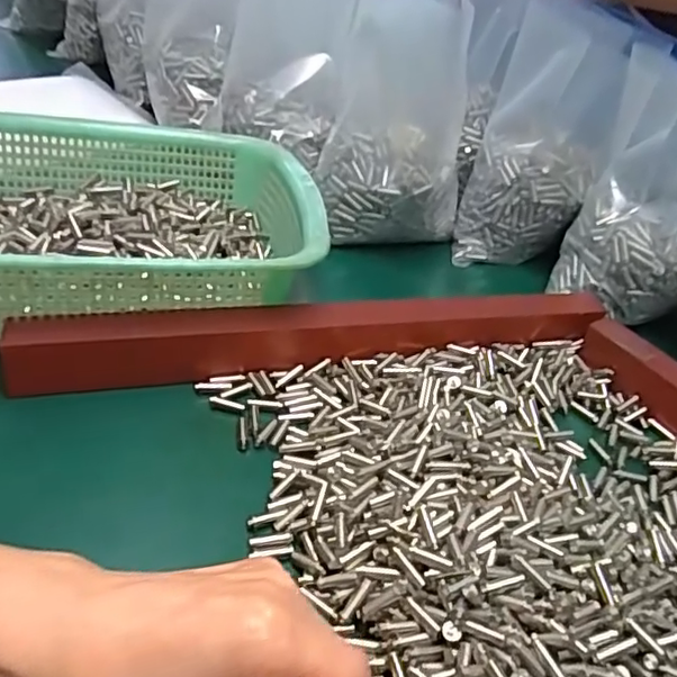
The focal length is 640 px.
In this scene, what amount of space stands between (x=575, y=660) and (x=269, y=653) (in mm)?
136

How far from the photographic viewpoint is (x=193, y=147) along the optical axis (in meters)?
0.541

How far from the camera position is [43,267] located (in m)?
0.359

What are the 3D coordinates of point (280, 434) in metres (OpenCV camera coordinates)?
(-0.032, 0.054, 0.384)

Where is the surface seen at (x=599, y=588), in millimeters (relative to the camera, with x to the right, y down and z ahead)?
(122, 115, 297)

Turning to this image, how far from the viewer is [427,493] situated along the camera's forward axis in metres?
0.336

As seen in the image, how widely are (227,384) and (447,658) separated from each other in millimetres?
204

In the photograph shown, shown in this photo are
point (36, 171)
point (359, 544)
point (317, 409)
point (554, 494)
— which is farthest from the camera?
point (36, 171)

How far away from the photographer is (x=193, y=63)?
0.658 meters

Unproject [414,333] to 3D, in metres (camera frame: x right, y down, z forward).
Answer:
(0.053, -0.004, 0.439)

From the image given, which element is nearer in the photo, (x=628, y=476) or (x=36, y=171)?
(x=628, y=476)

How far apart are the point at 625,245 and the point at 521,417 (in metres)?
0.174

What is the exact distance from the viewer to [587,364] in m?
0.461

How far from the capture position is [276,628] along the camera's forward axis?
22.7 cm

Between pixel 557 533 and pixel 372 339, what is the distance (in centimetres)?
16.9

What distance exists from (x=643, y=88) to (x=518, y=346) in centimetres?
21.7

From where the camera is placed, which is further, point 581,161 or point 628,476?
point 581,161

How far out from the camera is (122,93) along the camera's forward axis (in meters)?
0.755

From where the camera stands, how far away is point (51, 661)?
229mm

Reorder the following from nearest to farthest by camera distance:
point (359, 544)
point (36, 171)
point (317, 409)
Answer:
1. point (359, 544)
2. point (317, 409)
3. point (36, 171)

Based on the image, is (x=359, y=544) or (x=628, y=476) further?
(x=628, y=476)

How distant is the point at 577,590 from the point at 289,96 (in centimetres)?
50.1

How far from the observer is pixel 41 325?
38.6 cm
